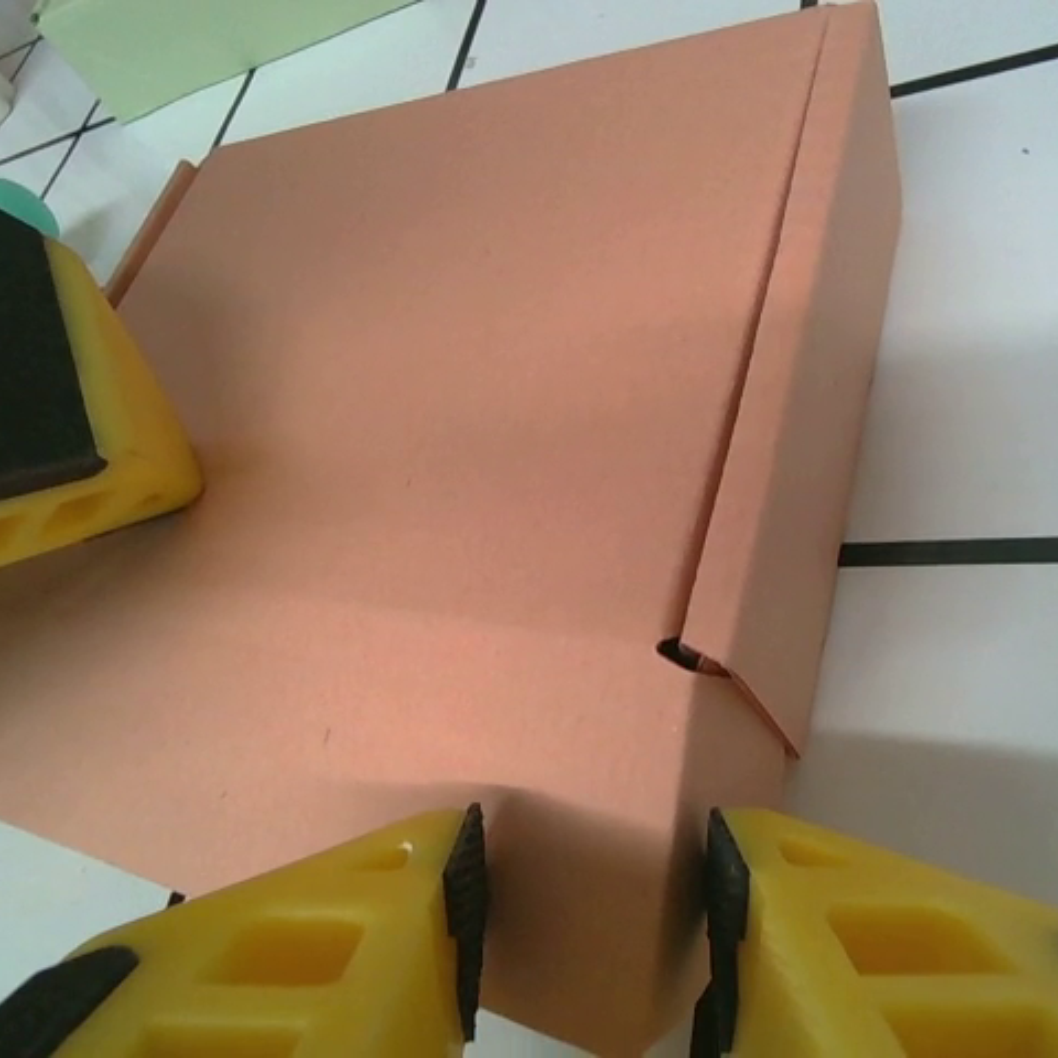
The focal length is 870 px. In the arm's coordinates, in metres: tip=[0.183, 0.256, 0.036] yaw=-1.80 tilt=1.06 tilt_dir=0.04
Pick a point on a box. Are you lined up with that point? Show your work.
Box: pixel (470, 439)
Going straight down, the gripper lands at: (598, 859)
Error right in the picture ~ -0.014 m
Error up in the picture ~ 0.054 m
Picture right, in the arm's axes = (cos(yaw), sin(yaw)) = (cos(-1.80), sin(-1.80)) = (-0.227, -0.974)
Picture up, in the arm's axes = (-sin(yaw), cos(yaw)) = (0.974, -0.227)
Move = error right * picture right + error up * picture up = -0.014 * (-0.227, -0.974) + 0.054 * (0.974, -0.227) = (0.056, 0.001) m
New position = tip + move = (0.183, 0.256) + (0.056, 0.001) = (0.239, 0.257) m
Length of the move = sqrt(0.056**2 + 0.001**2) = 0.056 m
Lined up (within 0.02 m)? 0.056 >= 0.02, so no
